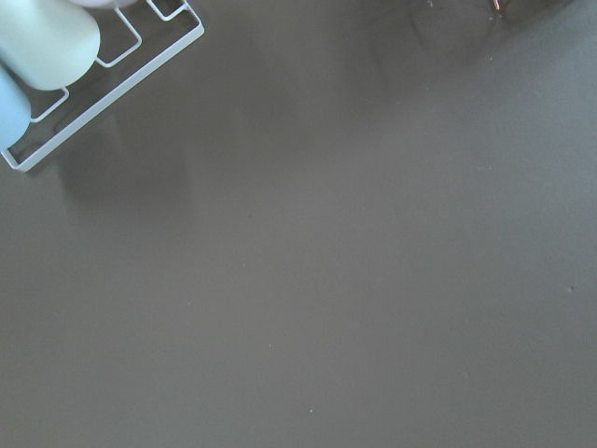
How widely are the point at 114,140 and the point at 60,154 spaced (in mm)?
55

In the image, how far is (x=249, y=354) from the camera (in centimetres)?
40.3

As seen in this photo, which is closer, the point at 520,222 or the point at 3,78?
the point at 3,78

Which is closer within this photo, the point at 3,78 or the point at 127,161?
the point at 3,78

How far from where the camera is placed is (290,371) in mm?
401

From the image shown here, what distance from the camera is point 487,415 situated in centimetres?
39.2

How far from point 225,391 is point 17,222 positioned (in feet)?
0.850

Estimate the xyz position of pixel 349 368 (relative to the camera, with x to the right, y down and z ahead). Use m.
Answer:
(0.046, 0.130, 0.399)

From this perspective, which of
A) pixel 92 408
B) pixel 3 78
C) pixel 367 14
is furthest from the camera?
pixel 367 14

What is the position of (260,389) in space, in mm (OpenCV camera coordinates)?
(-35, 150, 400)

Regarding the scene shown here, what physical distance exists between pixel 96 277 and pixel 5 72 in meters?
0.190

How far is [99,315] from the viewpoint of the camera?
410 millimetres

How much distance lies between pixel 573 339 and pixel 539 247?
8.8cm

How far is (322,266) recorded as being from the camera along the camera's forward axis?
1.340 feet

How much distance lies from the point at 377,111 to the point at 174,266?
0.245 m

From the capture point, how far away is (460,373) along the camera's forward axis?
39.6cm

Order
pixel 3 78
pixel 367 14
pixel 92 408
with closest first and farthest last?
pixel 3 78 < pixel 92 408 < pixel 367 14

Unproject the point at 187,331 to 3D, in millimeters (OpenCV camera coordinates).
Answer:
(-104, 99, 407)

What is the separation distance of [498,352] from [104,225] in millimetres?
389

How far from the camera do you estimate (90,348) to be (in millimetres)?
408

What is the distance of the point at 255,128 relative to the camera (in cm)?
42.2

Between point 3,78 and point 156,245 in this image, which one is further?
point 156,245

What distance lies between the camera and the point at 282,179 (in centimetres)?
41.7
